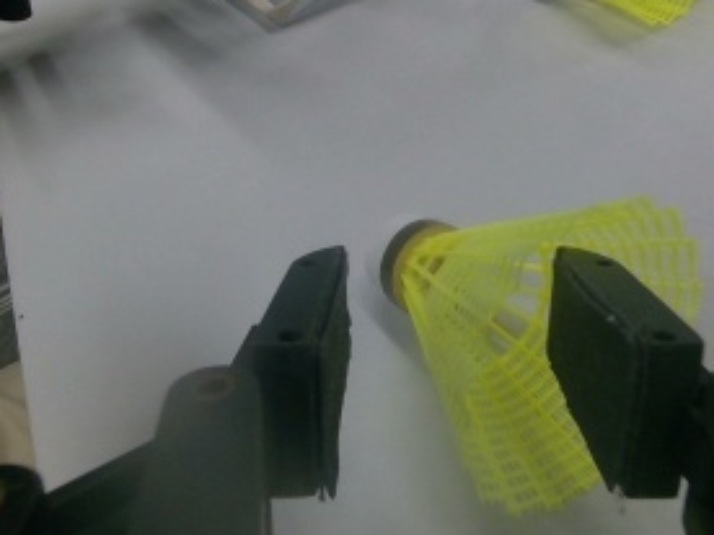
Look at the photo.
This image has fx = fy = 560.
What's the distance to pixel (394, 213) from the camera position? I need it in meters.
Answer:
roughly 0.192 meters
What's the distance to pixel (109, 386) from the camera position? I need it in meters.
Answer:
roughly 0.178 meters
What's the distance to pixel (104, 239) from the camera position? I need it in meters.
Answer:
roughly 0.227 meters
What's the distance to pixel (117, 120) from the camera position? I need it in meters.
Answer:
roughly 0.290 meters
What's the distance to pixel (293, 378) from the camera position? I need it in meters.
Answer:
roughly 0.073 meters
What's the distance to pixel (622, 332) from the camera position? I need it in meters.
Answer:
roughly 0.068 meters
